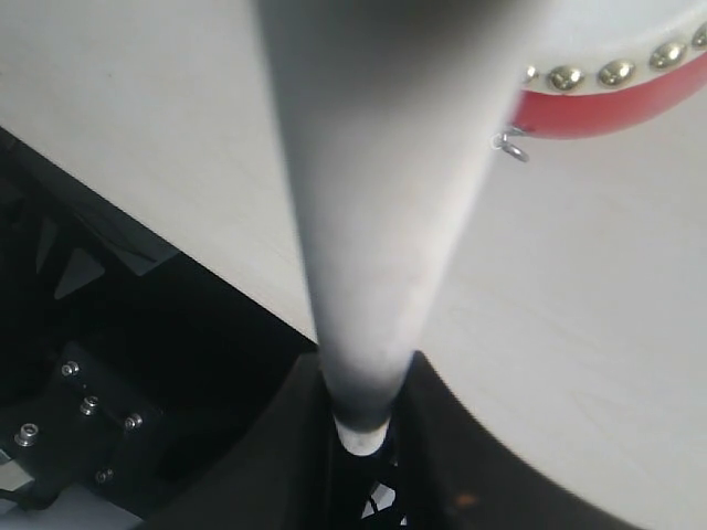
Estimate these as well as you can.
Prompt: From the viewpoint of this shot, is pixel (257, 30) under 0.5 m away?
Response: Yes.

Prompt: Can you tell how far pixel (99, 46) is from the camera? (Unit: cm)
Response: Somewhere near 33.0 cm.

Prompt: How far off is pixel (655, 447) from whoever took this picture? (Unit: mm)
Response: The camera is 257 mm from pixel (655, 447).

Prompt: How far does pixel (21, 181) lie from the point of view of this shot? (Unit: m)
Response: Roughly 0.354 m.

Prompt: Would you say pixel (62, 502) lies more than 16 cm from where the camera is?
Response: Yes.

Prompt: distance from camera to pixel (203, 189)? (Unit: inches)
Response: The camera is 12.4 in from pixel (203, 189).

